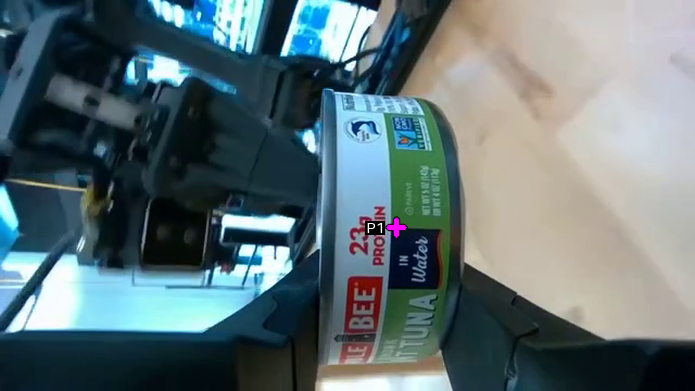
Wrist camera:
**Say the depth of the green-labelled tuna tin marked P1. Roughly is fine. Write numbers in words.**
Eight centimetres.

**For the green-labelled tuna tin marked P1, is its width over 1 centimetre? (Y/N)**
Y.

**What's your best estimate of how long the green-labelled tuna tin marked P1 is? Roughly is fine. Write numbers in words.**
Seven centimetres.

